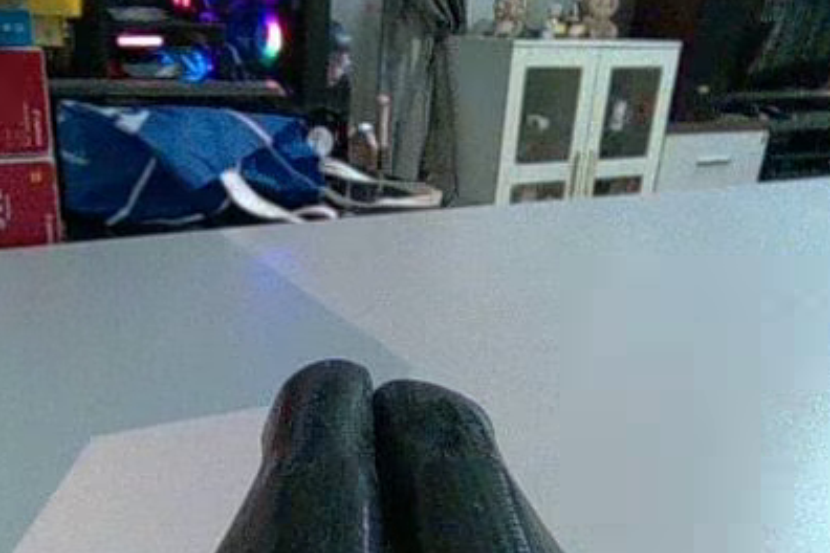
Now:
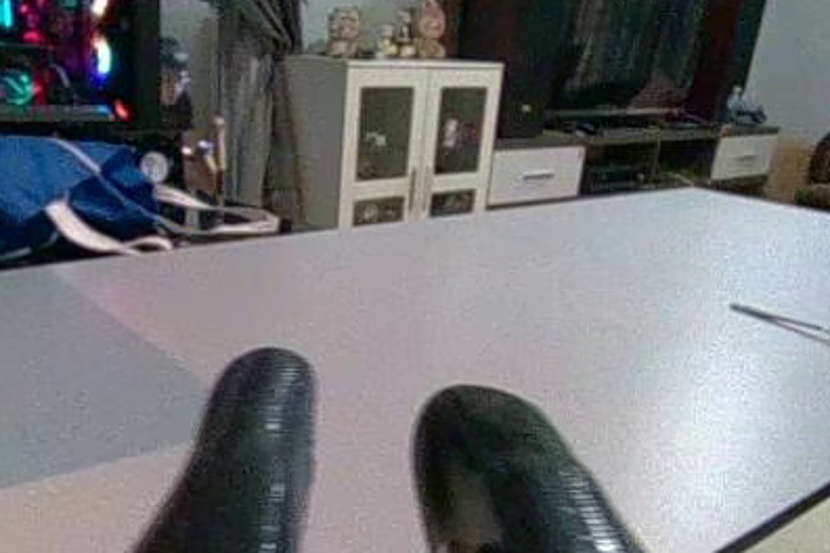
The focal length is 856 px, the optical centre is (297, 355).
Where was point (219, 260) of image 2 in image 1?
[381, 231]
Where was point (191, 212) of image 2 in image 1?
[354, 185]
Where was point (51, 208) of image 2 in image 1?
[224, 176]
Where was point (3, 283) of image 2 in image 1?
[179, 244]
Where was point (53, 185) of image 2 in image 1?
[227, 154]
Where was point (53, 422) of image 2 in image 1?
[228, 367]
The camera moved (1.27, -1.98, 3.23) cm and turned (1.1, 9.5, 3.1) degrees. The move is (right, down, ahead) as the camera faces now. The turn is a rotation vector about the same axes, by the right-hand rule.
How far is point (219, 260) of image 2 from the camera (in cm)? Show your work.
Same point in image 1: (381, 231)
Lens distortion: small
Corrected for the turn = (381, 231) rotated by (-1.1, -9.5, -3.1) degrees = (232, 247)
Parallax in x = 232 − 219 = 13 px
Pixels from centre = 232 − 297 = -65 px
Depth = (focal length × move right − pixels from centre × move ahead) ÷ parallax = (856 × 1.27 − (-65) × 3.23) ÷ 13 = (1087.12 − (-209.95)) ÷ 13 = 1297.07 ÷ 13 = 99.8 cm
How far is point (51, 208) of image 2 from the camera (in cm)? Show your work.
Same point in image 1: (224, 176)
Lens distortion: small
Corrected for the turn = (224, 176) rotated by (-1.1, -9.5, -3.1) degrees = (69, 196)
Parallax in x = 69 − 51 = 18 px
Pixels from centre = 69 − 297 = -228 px
Depth = (focal length × move right − pixels from centre × move ahead) ÷ parallax = (856 × 1.27 − (-228) × 3.23) ÷ 18 = (1087.12 − (-736.44)) ÷ 18 = 1823.56 ÷ 18 = 101.3 cm
